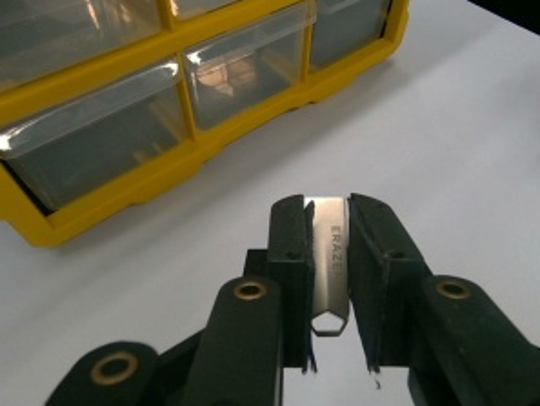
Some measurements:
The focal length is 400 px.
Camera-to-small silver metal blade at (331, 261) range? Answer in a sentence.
Looking through the camera, the small silver metal blade at (331, 261) is about 9.5 cm away.
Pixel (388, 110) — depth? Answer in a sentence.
The distance from the camera to pixel (388, 110) is 38.5 cm.
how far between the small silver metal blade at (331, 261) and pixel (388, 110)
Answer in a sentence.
The 3D distance between the small silver metal blade at (331, 261) and pixel (388, 110) comes to 32.5 cm.
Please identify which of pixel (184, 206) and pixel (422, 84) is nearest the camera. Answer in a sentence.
Between pixel (184, 206) and pixel (422, 84), the one closer to the camera is pixel (184, 206).
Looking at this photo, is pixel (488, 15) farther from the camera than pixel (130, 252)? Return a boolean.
True
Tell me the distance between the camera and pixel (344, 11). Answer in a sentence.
The range from the camera to pixel (344, 11) is 34.7 cm.
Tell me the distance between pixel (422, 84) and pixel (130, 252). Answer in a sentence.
As the crow flies, pixel (422, 84) to pixel (130, 252) is 32.9 cm.
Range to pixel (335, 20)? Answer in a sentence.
In this image, the depth of pixel (335, 20) is roughly 34.5 cm.
